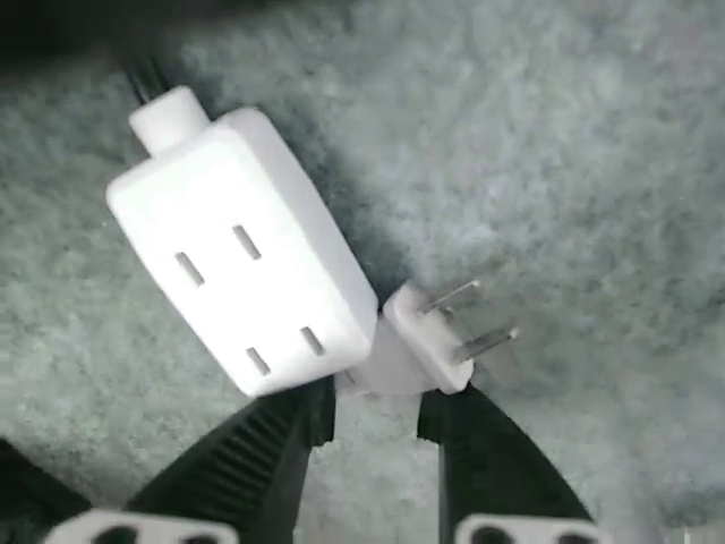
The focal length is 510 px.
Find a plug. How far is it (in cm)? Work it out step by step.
Position in the image: (222, 215)
Opposite edges: (148, 104), (328, 374)
Size in pixels = √((328 − 148)² + (374 − 104)²) = 324 px
Actual size ≈ 6.2 cm
Depth = focal length × actual size ÷ size in pixels = 510 × 6.2 ÷ 324 = 9.8 cm
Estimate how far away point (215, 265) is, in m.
0.10
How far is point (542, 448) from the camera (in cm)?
15.4
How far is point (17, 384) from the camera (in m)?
0.15
